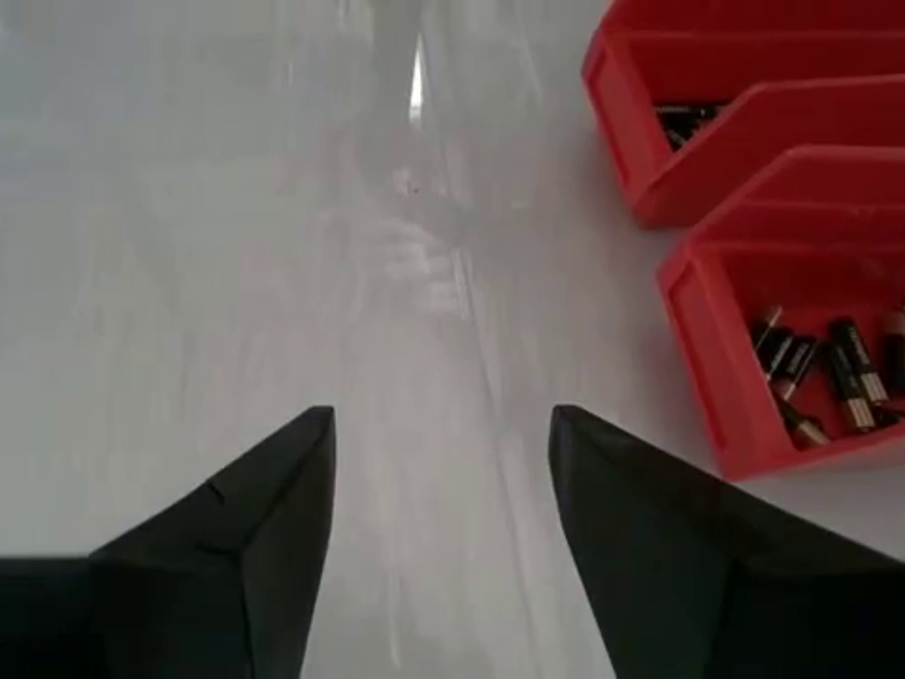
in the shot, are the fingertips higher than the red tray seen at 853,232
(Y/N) N
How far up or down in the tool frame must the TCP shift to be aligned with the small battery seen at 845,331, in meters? down: 0.042
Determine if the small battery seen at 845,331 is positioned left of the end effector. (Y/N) N
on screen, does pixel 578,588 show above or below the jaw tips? below
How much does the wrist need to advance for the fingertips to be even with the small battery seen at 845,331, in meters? 0.172
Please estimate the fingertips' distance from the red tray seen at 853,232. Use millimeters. 235
